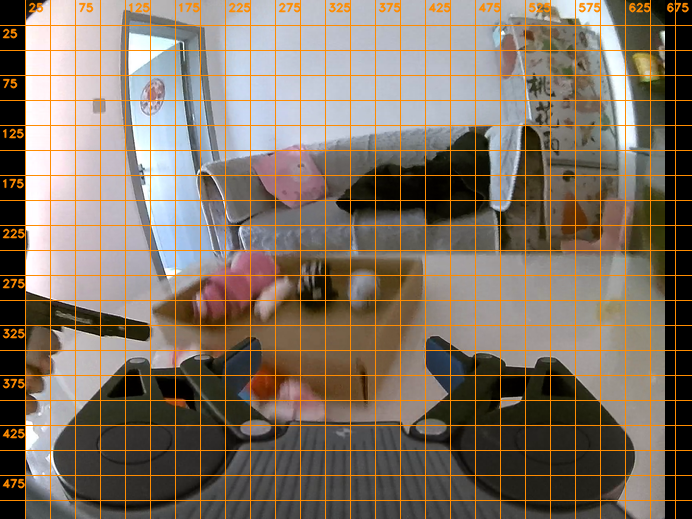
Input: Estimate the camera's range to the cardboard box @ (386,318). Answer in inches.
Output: 10.6 inches
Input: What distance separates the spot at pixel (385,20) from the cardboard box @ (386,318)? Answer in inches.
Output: 76.2 inches
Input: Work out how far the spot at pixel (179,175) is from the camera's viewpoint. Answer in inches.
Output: 79.8 inches
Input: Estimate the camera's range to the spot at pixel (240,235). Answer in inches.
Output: 56.1 inches
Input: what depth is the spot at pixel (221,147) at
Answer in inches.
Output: 78.4 inches
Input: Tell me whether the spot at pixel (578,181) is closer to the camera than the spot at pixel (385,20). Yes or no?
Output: yes
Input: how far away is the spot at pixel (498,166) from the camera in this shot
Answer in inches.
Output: 37.3 inches
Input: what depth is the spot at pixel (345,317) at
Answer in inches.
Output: 14.8 inches
